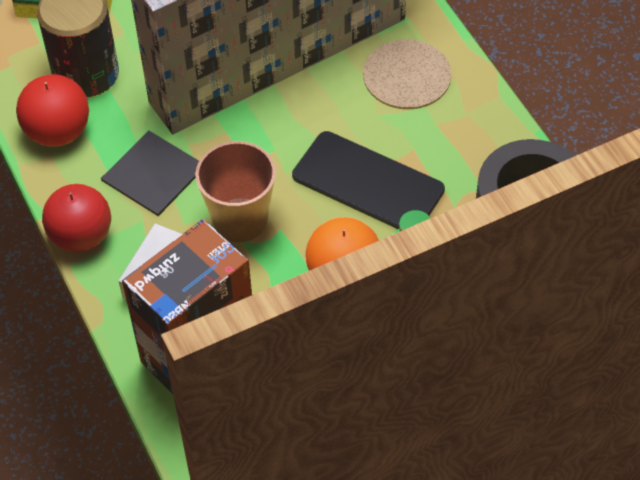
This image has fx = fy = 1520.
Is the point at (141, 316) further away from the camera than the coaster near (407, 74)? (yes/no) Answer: No.
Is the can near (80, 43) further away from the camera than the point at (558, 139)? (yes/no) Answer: No.
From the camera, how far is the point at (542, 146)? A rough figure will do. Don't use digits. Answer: One hundred fifty-seven centimetres.
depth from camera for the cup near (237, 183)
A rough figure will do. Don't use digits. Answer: One hundred fifty-seven centimetres.
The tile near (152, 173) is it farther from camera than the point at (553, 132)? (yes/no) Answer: No.
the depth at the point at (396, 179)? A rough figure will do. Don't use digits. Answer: One hundred fifty-nine centimetres.
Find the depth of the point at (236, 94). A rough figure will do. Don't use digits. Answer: One hundred sixty-five centimetres.
